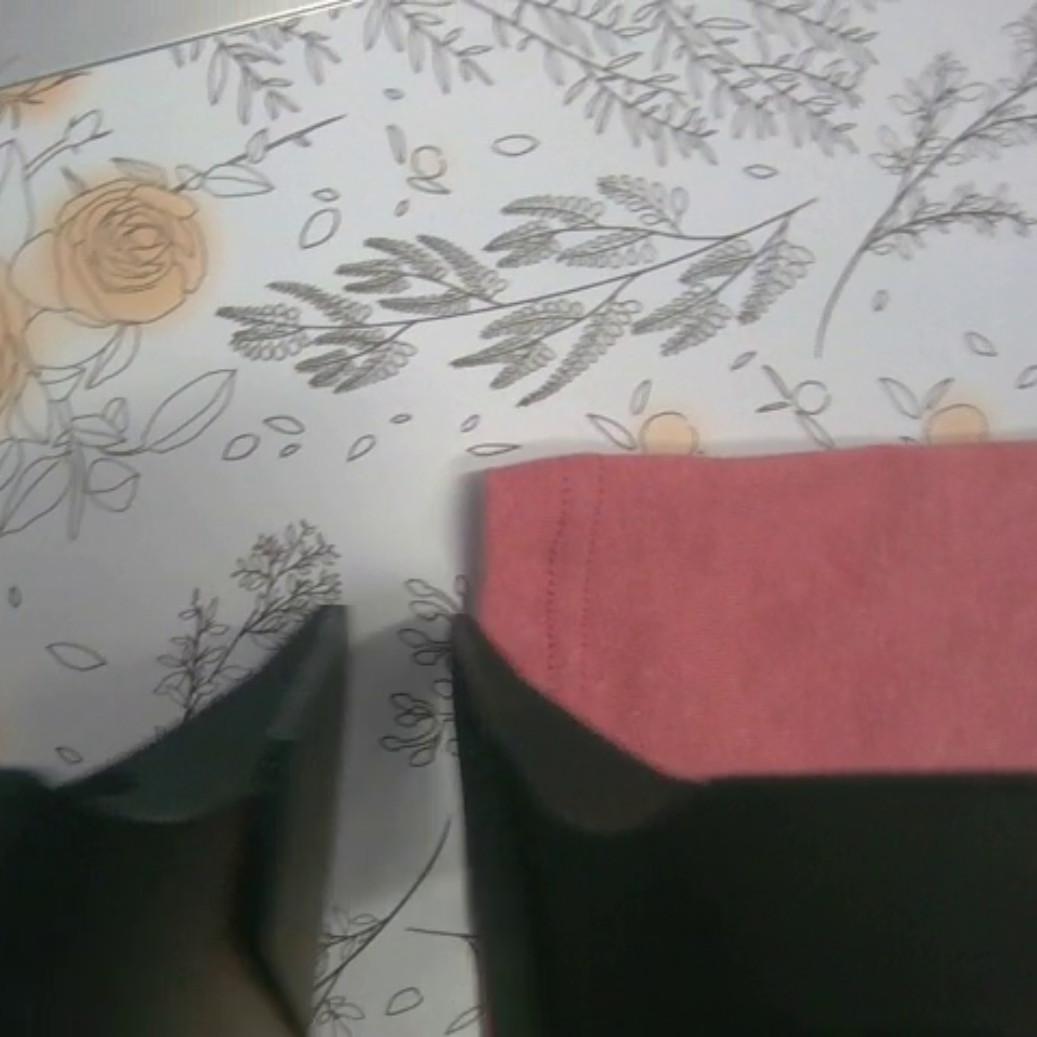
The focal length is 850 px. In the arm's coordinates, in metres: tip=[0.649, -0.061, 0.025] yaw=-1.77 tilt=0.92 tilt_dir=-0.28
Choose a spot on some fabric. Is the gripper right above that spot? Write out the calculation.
Fabric: at (884, 605)
Going straight down, the gripper lands at: (390, 626)
Error right in the image ~ 0.092 m
Error up in the image ~ 0.003 m
Image right, in the arm's axes = (cos(yaw), sin(yaw)) = (cos(-1.77), sin(-1.77)) = (-0.198, -0.980)
Image up, in the arm's axes = (-sin(yaw), cos(yaw)) = (0.980, -0.198)
Move = error right * image right + error up * image up = 0.092 * (-0.198, -0.980) + 0.003 * (0.980, -0.198) = (-0.015, -0.091) m
Goal = tip + move = (0.649, -0.061) + (-0.015, -0.091) = (0.634, -0.152) m
Length of the move = sqrt((-0.015)**2 + (-0.091)**2) = 0.092 m
Lined up (within 0.02 m)? 0.092 >= 0.02, so no
